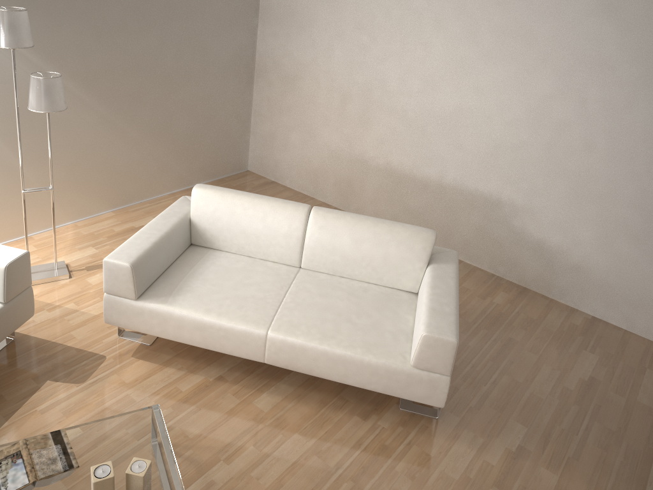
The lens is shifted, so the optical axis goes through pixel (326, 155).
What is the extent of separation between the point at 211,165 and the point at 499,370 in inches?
123

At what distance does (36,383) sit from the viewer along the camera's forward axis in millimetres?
2725

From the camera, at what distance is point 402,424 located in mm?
2742

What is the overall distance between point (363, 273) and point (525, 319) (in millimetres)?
1318

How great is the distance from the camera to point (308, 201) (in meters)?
5.13

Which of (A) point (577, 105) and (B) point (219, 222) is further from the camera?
(A) point (577, 105)

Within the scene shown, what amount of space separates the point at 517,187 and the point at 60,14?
11.0 feet

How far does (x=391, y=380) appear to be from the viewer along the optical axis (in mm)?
2617

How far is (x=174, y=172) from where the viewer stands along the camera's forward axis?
492 centimetres

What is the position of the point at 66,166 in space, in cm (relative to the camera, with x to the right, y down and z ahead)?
(-190, 8, 408)

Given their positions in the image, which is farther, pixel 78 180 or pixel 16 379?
pixel 78 180

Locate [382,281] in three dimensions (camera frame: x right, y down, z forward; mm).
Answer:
(319, 709, 3156)

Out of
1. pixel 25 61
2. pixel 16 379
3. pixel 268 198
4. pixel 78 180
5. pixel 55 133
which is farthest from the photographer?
pixel 78 180

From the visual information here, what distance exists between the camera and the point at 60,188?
4093 millimetres

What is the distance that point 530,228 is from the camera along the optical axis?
4.01 m

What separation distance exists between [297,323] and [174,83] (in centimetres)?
261

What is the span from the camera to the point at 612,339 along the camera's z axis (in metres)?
3.62

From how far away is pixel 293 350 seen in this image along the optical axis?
2.69 meters

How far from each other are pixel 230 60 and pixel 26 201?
2060mm

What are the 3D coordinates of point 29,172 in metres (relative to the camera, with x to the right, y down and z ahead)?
(-2.06, 0.12, 3.87)

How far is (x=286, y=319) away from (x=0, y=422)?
134 cm

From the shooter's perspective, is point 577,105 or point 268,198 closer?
point 268,198

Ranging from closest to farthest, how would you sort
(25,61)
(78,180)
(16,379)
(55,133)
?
(16,379) < (25,61) < (55,133) < (78,180)
